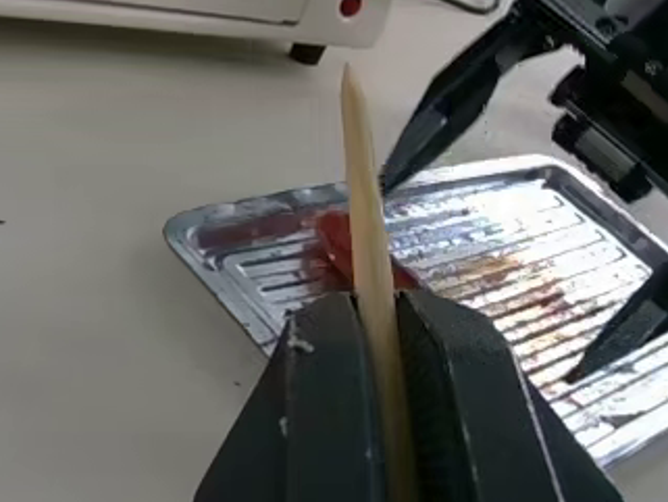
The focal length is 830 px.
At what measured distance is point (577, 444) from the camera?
0.228 feet

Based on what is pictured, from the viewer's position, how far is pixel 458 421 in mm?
68

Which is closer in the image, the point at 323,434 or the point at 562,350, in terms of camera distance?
the point at 323,434

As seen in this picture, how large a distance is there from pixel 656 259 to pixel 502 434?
0.341 m

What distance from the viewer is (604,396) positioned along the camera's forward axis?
27.4 cm

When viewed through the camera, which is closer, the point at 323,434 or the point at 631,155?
the point at 323,434

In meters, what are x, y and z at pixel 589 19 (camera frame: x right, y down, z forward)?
(0.079, -0.072, 0.257)

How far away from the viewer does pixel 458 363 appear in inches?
2.95

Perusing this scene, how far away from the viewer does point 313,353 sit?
0.076 m

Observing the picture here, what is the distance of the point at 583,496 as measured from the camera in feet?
0.213

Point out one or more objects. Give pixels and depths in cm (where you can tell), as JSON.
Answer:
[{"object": "skewer", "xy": [369, 267], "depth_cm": 10.1}, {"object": "red sausage", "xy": [336, 240]}, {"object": "tray", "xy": [633, 378], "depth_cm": 29.0}]

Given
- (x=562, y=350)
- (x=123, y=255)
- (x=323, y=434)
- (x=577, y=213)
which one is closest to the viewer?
(x=323, y=434)

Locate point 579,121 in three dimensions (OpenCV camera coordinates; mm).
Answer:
(81, -43, 275)

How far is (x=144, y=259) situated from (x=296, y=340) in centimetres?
16.8

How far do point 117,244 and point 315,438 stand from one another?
18.5 cm

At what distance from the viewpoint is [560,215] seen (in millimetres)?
393

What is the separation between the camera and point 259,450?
68mm

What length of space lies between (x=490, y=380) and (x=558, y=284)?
0.890 ft
